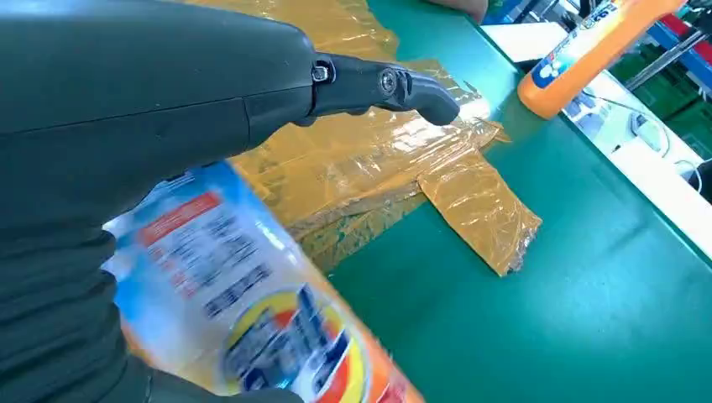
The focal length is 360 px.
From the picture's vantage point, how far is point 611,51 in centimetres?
49.5

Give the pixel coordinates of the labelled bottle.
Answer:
[251, 311]

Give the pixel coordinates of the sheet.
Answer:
(361, 159)
